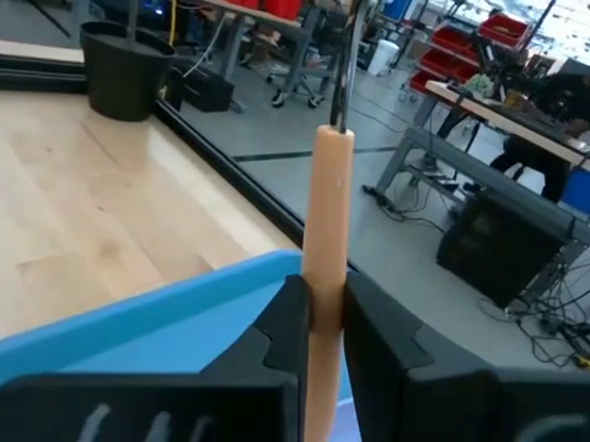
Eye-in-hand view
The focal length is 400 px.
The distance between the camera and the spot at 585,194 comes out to 2.34 m.
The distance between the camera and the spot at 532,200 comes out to 2.03 m.
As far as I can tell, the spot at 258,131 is 2.82 m from the camera.
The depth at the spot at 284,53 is 3.54 m.
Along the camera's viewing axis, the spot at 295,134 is 3.06 m out.
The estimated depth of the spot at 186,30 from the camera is 3.28 m.
